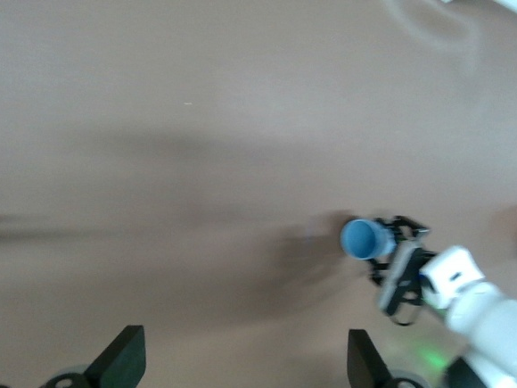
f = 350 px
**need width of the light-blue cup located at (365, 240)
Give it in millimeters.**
~98 mm

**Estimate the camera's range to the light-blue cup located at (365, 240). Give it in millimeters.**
~653 mm

